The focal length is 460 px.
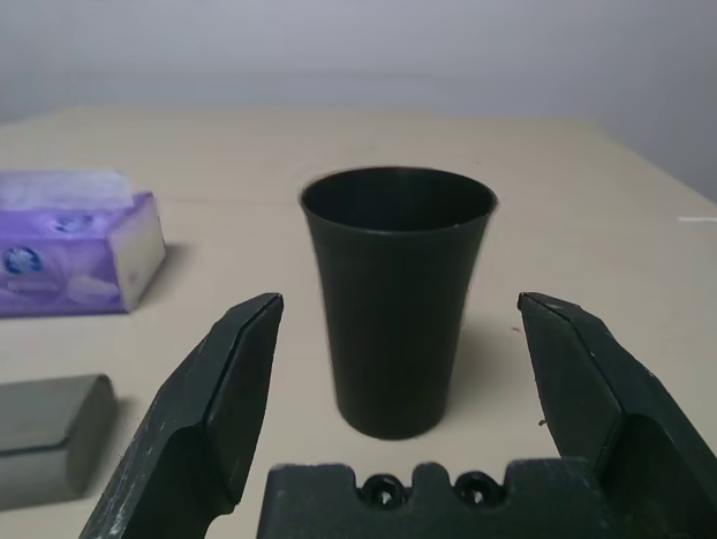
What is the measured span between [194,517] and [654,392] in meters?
0.09

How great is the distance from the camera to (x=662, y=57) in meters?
1.15

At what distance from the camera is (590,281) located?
36.2cm

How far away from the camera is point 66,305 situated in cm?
31.1

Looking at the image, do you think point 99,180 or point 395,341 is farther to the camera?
point 99,180

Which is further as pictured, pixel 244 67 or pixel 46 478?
pixel 244 67

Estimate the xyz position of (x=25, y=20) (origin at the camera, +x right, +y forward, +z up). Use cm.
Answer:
(-94.8, 127.7, 71.0)

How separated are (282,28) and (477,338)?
1.18 meters

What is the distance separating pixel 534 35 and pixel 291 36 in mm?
631

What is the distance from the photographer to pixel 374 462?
0.21 m

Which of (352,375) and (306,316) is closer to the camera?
(352,375)

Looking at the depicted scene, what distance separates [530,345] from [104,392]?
21.2cm

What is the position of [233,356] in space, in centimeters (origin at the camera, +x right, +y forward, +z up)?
(-2.6, 9.4, -1.8)

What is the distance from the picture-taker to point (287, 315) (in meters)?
0.32

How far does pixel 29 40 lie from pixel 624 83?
1.67 metres

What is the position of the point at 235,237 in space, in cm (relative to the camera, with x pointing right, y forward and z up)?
(-11.8, 43.9, 3.1)

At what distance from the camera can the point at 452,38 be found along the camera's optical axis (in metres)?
1.17

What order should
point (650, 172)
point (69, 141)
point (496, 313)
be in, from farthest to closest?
point (69, 141)
point (650, 172)
point (496, 313)

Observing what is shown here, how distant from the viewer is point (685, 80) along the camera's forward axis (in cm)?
117.1

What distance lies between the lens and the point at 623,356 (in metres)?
0.09

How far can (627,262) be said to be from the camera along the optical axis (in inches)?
15.37

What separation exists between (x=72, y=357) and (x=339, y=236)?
0.704ft

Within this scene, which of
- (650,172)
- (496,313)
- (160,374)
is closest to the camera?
(160,374)
